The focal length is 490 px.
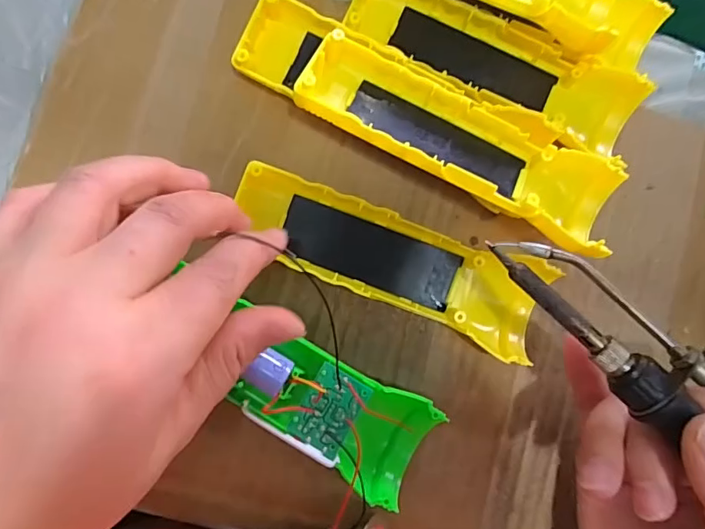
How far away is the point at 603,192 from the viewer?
0.254 meters

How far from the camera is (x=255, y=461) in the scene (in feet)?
0.788

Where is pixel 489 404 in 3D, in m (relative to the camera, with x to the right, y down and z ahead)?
(0.072, 0.074, 0.262)

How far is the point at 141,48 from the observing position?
247 millimetres

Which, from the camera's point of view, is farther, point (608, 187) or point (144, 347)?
point (608, 187)

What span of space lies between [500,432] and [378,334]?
0.084 metres

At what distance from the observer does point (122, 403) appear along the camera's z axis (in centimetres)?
13.3

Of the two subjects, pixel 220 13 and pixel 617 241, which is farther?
pixel 617 241

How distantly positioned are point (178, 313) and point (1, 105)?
0.177m

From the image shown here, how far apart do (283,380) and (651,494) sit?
151 millimetres

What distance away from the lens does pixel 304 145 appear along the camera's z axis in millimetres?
259

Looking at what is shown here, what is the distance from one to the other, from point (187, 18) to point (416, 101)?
126mm

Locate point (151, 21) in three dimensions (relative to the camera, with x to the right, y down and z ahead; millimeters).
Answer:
(-103, -124, 249)

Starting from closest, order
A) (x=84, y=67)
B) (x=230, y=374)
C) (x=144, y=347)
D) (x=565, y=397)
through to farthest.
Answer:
(x=144, y=347)
(x=230, y=374)
(x=84, y=67)
(x=565, y=397)

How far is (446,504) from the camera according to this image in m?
0.255

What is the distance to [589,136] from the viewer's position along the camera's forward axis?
28.4cm

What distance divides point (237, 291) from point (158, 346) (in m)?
0.036

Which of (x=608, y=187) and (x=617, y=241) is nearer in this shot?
(x=608, y=187)

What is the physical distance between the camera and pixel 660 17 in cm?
28.5

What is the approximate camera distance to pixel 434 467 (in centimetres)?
25.6

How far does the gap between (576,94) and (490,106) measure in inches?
2.52

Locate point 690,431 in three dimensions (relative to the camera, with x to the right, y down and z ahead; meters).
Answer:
(0.118, 0.059, 0.176)

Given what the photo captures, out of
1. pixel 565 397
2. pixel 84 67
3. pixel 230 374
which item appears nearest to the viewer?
pixel 230 374
